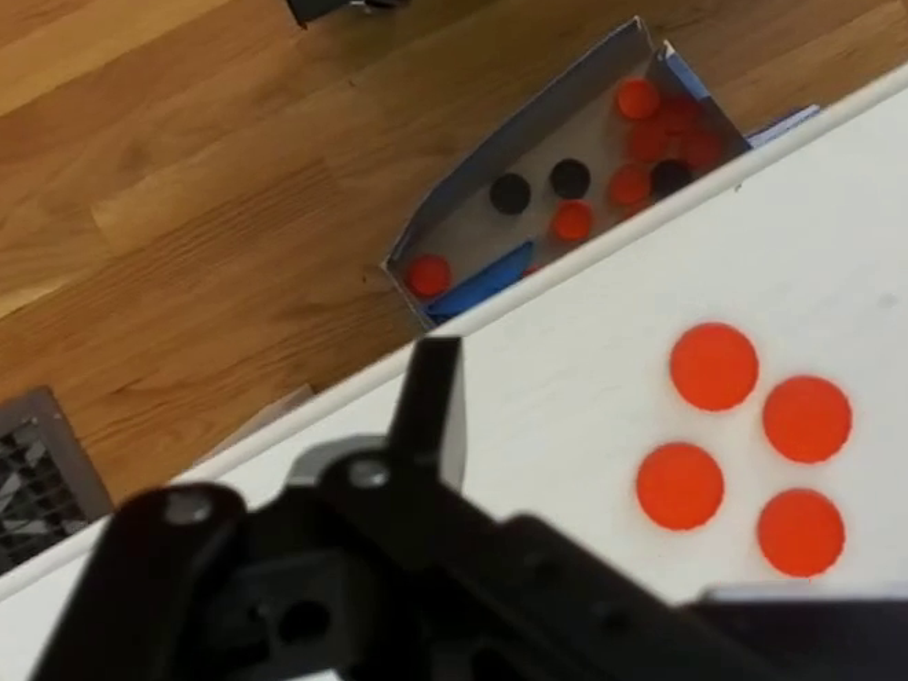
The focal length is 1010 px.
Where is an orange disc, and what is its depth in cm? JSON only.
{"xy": [713, 363], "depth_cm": 36.2}
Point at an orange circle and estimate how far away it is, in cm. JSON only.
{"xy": [798, 517], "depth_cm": 36.8}
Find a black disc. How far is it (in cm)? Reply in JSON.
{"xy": [573, 178], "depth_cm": 78.3}
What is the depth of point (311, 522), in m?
0.112
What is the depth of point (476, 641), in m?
0.091
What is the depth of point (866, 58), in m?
0.991
